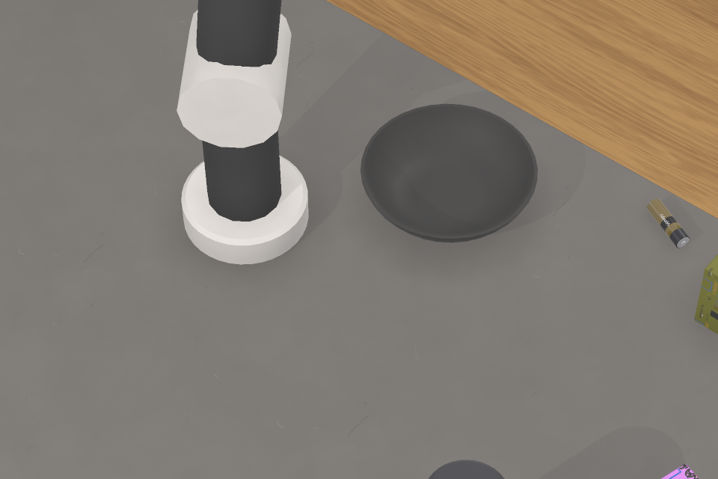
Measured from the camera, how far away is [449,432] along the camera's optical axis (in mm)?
1715

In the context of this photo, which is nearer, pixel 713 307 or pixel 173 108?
pixel 713 307

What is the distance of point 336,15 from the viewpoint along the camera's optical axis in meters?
2.02

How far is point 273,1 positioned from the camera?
161.6cm

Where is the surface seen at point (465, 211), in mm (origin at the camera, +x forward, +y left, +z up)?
(1858, -97, 25)

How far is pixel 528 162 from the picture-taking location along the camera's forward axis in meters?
1.86

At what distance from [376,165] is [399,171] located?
0.03 m

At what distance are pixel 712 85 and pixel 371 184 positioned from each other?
3.974 ft

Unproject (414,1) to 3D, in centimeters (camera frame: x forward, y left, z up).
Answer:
(305.0, -8.3, 35.4)

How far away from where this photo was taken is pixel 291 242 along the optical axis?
71.92 inches

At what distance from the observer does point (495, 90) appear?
2.94 meters

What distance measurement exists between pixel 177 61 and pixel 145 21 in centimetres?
6.5

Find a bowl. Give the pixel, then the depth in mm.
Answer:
(449, 172), 1887 mm

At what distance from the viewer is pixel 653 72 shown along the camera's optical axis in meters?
2.96

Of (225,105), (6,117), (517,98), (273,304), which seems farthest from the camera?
(517,98)

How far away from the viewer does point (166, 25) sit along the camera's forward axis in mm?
2012

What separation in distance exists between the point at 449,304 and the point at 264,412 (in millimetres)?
196

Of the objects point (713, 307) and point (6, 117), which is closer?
point (713, 307)
